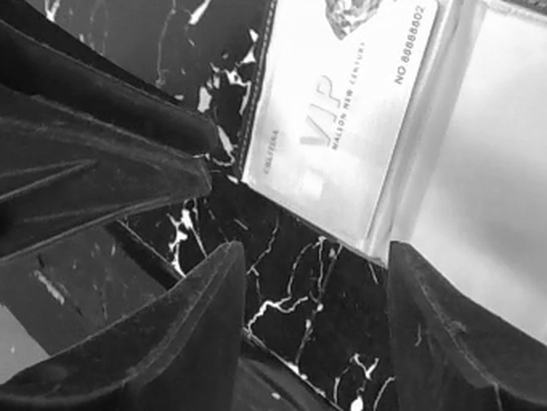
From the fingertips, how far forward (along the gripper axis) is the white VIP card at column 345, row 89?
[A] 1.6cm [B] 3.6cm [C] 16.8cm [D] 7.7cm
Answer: D
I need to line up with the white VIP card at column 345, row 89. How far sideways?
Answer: 0.9cm right
